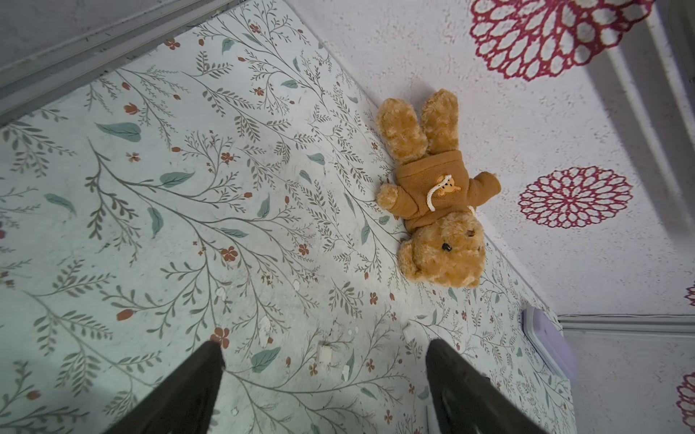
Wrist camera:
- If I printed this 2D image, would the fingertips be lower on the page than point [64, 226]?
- yes
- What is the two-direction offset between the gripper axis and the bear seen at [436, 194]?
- 17.7 cm right, 6.7 cm down
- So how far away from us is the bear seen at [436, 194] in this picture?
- ~40.5 cm
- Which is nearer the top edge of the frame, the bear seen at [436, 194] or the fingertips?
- the bear seen at [436, 194]
